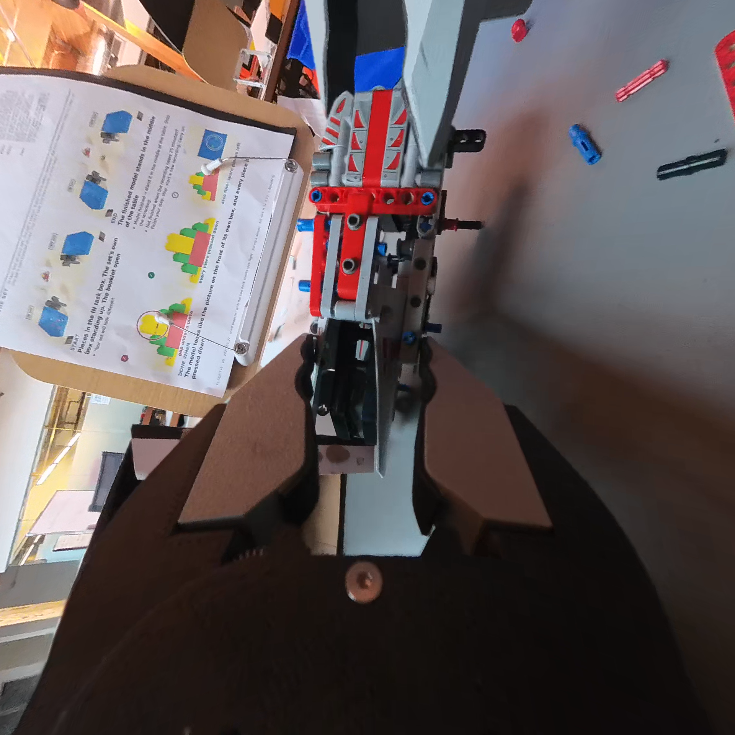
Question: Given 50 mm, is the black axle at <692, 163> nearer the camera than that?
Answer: No

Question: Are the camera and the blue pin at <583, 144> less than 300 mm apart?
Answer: Yes

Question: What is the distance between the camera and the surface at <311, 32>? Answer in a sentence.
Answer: That's 130 mm.

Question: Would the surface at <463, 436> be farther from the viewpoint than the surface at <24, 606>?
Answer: No

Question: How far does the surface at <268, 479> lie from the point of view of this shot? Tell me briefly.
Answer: Somewhere near 70 mm.

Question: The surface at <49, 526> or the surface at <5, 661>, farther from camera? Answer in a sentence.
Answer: The surface at <5, 661>, it's more distant.

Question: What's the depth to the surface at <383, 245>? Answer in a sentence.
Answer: That's 128 mm.

